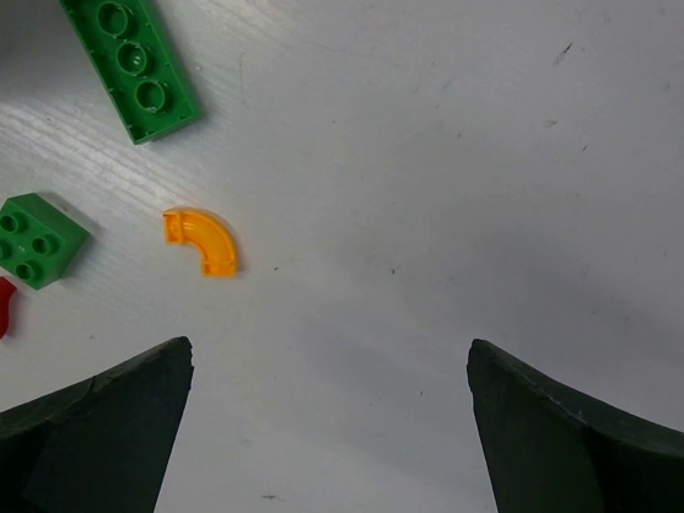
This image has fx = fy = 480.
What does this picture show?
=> A few colourful plastic toy pieces lie on a pale, scuffed surface, with two dark gripper fingers reaching in from the bottom corners.
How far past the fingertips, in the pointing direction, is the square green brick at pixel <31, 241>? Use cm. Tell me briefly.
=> 7.3 centimeters more.
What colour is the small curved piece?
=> The curved piece is orange.
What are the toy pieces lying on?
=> A pale, scuffed flat surface
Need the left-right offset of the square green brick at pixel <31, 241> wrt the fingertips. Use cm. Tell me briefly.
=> Looks like 13.7 centimeters left.
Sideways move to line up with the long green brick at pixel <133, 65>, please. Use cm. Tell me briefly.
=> For the long green brick at pixel <133, 65>: 8.7 centimeters left.
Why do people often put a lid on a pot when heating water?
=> A lid keeps the heat in, so the water boils faster.
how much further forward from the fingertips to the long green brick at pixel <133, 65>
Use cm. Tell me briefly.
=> That'd be 12.3 centimeters.
